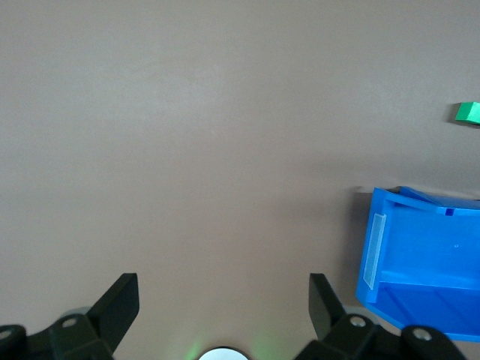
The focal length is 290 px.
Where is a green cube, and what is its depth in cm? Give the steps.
Position in the image: (467, 113)
Opposite edges: (466, 102), (466, 122)
Apparent size = 122 - 102 = 20 px
True size ~ 4.0 cm
Depth = focal length * true size / apparent size = 290 * 4.0 / 20 = 58.0 cm
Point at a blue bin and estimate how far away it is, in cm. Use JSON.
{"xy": [375, 247], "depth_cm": 57.6}
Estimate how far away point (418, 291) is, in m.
0.63
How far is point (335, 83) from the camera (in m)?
0.57
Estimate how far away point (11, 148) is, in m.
0.64
